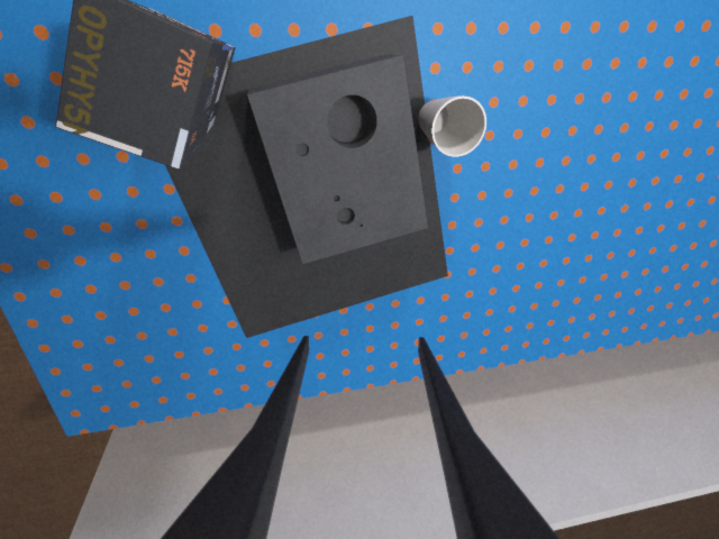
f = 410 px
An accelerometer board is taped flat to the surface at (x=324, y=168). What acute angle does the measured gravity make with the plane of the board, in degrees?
90
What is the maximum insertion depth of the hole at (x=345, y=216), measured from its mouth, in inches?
0.4
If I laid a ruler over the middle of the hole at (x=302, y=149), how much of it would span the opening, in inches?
0.5
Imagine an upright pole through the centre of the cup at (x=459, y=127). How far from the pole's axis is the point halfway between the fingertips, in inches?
6.6
